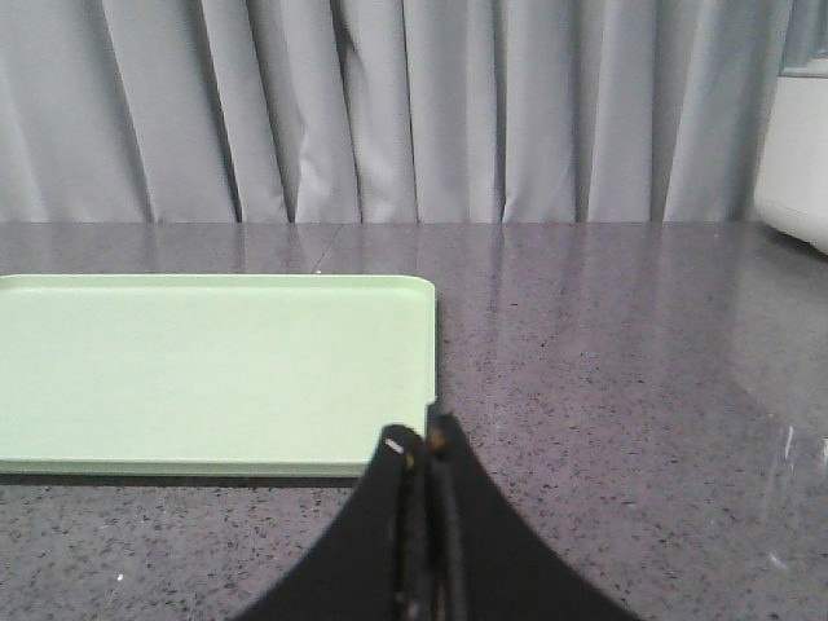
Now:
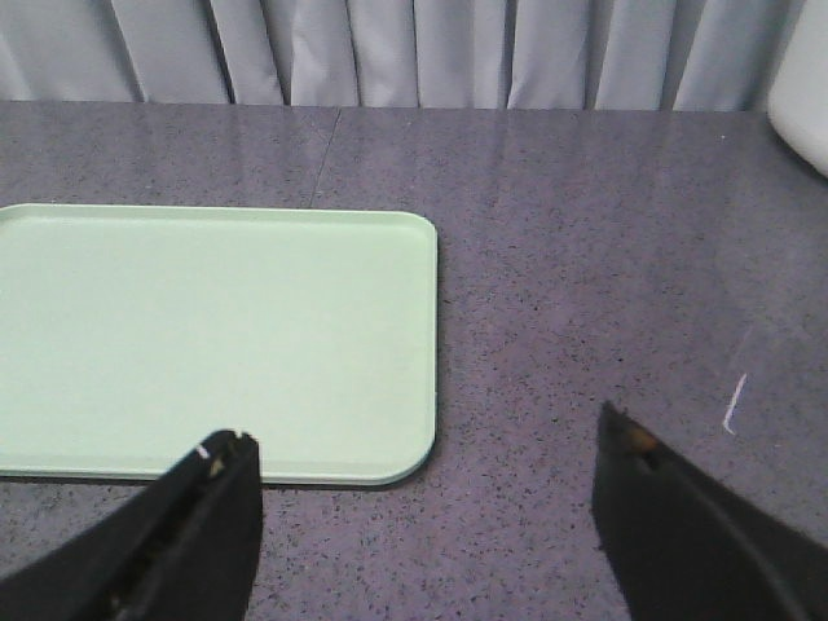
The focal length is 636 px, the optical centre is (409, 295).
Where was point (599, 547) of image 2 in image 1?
[641, 535]
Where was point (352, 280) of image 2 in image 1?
[347, 326]
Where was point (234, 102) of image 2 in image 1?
[241, 221]
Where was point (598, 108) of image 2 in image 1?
[590, 220]
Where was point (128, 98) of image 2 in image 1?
[139, 219]
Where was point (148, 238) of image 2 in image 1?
[137, 300]
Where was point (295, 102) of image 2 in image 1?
[299, 219]
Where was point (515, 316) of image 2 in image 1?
[521, 350]
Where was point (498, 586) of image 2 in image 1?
hidden
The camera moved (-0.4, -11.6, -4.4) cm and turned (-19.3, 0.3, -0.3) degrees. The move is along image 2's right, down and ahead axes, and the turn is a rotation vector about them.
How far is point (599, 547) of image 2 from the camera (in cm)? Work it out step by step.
Match in image 1: (641, 535)
Lens distortion: small
Corrected for the turn = (641, 535) rotated by (19.3, -0.3, 0.3) degrees = (622, 311)
Parallax in y = 311 − 547 = -236 px
Pixels from centre = 311 − 295 = 16 px
Depth = (focal length × move down − pixels from centre × move ahead) ÷ parallax = (636 × (-11.6) − 16 × (-4.4)) ÷ (-236) = (-7377.6 − (-70.4)) ÷ (-236) = -7307.2 ÷ (-236) = 31.0 cm
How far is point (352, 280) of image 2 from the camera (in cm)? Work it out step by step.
Match in image 1: (347, 326)
Lens distortion: small
Corrected for the turn = (347, 326) rotated by (19.3, -0.3, 0.3) degrees = (341, 106)
Parallax in y = 106 − 280 = -174 px
Pixels from centre = 106 − 295 = -189 px
Depth = (focal length × move down − pixels from centre × move ahead) ÷ parallax = (636 × (-11.6) − (-189) × (-4.4)) ÷ (-174) = (-7377.6 − 831.6) ÷ (-174) = -8209.2 ÷ (-174) = 47.2 cm
